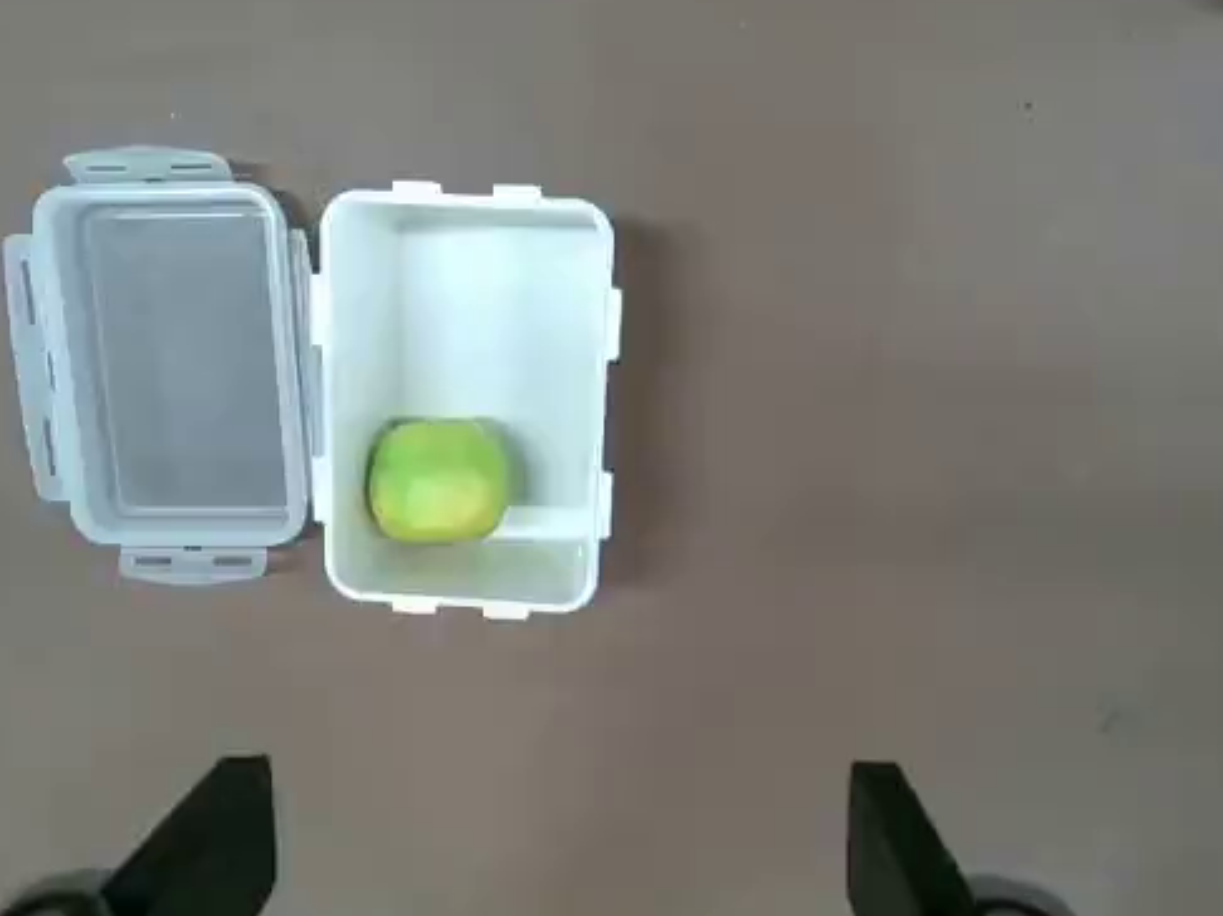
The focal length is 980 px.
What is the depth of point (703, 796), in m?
0.665
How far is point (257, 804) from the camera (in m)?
0.137
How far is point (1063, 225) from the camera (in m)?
0.581
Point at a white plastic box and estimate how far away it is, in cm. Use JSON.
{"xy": [469, 333], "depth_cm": 60.2}
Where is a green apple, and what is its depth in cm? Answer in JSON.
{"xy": [439, 479], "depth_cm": 54.0}
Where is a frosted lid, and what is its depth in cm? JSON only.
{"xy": [187, 368], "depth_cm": 61.6}
